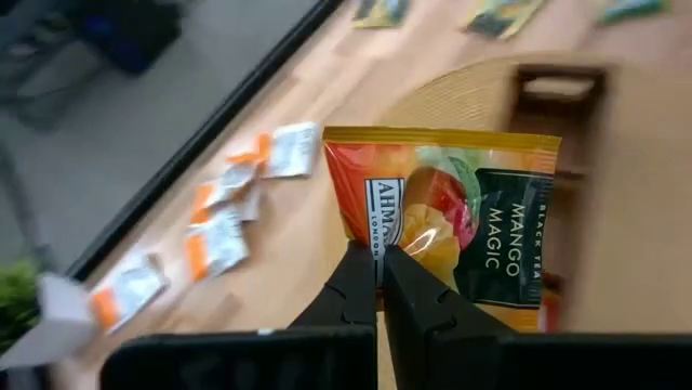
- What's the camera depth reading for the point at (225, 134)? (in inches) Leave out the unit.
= 18.4
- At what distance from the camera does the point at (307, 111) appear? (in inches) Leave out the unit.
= 17.0
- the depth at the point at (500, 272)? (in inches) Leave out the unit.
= 4.4
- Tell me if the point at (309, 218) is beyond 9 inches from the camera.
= yes
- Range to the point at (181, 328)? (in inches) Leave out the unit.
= 14.1
